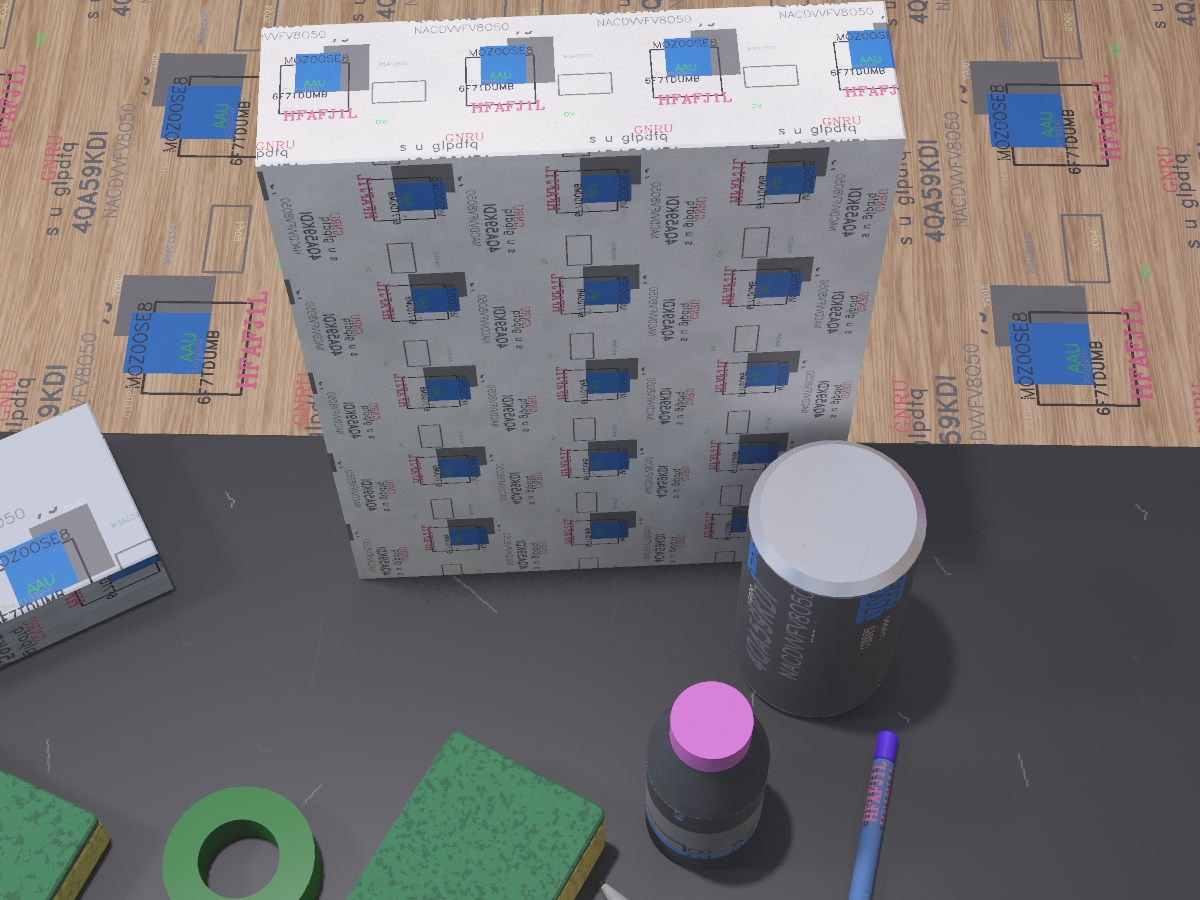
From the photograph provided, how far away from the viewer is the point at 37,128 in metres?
2.045

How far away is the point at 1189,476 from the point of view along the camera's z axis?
896 millimetres

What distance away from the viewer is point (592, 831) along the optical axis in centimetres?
77.7

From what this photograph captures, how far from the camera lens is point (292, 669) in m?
0.854

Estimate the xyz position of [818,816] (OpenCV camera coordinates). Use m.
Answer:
(0.088, 0.148, 0.820)

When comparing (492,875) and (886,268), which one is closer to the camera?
(492,875)

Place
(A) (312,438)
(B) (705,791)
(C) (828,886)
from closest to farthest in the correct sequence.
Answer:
(B) (705,791) < (C) (828,886) < (A) (312,438)

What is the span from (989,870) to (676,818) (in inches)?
5.36

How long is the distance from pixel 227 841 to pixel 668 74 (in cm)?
36.9

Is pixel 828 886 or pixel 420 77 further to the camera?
pixel 828 886

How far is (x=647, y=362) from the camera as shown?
733 mm

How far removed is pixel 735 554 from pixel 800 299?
0.194 m

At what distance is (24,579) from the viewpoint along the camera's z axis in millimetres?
837

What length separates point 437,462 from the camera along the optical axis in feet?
2.590

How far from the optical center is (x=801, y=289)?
697 mm

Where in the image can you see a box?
(577, 269)

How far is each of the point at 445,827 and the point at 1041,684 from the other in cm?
25.7

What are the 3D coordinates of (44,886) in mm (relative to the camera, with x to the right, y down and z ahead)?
(-214, 168, 782)
